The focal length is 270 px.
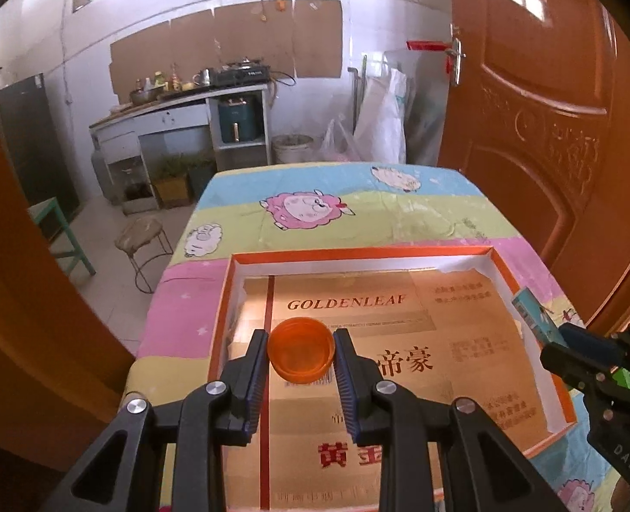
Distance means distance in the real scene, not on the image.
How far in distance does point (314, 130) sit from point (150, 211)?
1.33 m

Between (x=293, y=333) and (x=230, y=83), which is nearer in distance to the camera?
(x=293, y=333)

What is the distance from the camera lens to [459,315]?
9.09 inches

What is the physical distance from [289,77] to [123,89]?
4.374ft

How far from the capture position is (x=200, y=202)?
0.41 m

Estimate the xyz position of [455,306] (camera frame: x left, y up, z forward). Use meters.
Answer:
(-0.143, -0.050, 0.239)

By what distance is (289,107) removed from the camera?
170.8 cm

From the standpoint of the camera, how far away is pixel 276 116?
1733 mm

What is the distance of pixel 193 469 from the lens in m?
0.04

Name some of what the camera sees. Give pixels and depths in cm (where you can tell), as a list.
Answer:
- orange-brown door (556, 139)
- small orange cup (301, 349): 11.3 cm
- kitchen counter (182, 101): 117.7 cm

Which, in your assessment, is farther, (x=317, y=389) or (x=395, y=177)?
(x=395, y=177)

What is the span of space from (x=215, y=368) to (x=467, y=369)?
207 millimetres

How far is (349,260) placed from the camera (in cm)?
26.9

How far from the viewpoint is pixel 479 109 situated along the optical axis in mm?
650

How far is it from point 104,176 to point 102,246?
60.2cm

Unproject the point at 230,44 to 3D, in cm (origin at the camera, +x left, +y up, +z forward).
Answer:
(56.8, 150.7, 137.3)

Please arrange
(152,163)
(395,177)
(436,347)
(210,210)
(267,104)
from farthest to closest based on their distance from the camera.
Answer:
(152,163), (267,104), (395,177), (210,210), (436,347)

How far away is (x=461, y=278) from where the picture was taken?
270 millimetres
